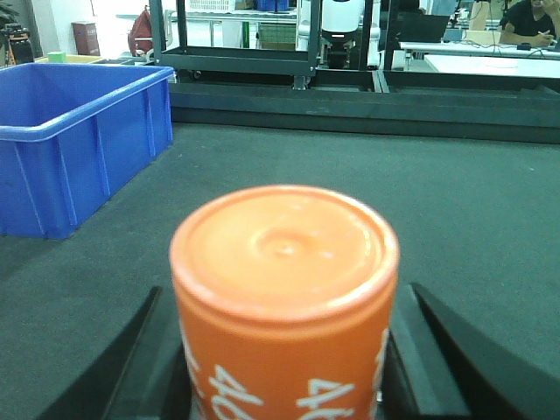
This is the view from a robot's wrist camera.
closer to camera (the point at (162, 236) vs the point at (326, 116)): The point at (162, 236)
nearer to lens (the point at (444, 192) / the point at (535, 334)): The point at (535, 334)
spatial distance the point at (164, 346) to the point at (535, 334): 0.51 m
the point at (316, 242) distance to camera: 0.09 m
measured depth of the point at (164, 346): 0.09 m
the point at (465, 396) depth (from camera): 0.09 m
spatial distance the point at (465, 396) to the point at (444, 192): 0.77 m
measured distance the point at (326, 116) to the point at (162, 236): 0.61 m
